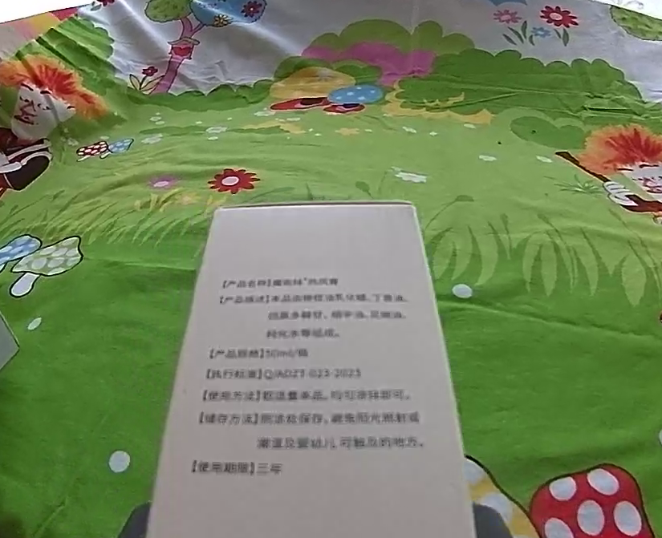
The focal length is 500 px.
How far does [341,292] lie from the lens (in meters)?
0.098

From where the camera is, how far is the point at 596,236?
0.281 metres

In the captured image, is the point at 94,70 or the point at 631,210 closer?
the point at 631,210

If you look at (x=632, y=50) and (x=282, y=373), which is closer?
(x=282, y=373)

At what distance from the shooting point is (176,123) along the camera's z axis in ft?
1.572

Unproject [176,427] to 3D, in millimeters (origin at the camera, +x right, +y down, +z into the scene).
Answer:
(-26, 27, 78)

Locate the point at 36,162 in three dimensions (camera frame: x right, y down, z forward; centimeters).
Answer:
(-28.9, -11.5, 42.2)

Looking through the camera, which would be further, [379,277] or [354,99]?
[354,99]

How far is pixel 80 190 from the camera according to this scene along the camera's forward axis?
37.3 centimetres

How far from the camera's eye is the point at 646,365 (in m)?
0.197

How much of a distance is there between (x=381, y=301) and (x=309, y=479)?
3.8 centimetres

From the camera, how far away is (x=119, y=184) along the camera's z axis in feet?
1.207

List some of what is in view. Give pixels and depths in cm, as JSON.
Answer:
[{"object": "green cartoon cloth", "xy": [550, 313], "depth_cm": 22.8}]

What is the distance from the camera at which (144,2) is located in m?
0.585

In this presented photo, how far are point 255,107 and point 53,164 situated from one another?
0.215 metres

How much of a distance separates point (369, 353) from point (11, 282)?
273 mm

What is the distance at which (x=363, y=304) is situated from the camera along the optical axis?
3.79 inches

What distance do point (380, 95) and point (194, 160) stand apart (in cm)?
20.6
